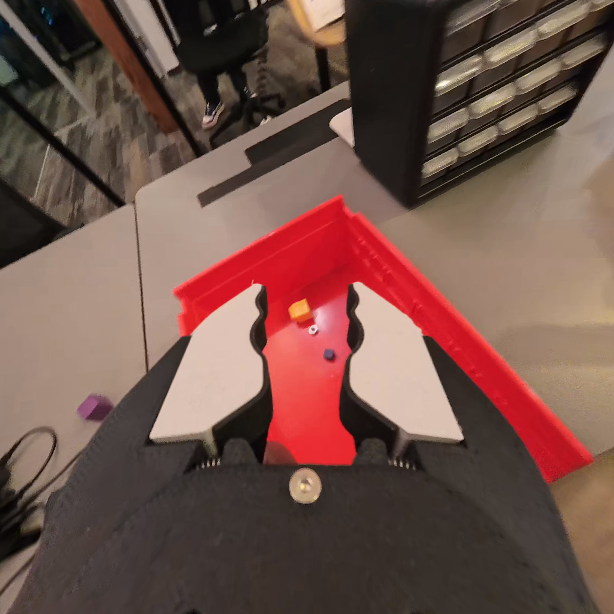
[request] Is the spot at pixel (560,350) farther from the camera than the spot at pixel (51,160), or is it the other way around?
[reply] spot at pixel (51,160)
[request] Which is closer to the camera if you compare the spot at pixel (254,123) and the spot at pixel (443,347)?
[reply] spot at pixel (443,347)
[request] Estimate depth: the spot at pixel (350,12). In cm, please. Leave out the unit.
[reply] 29.3
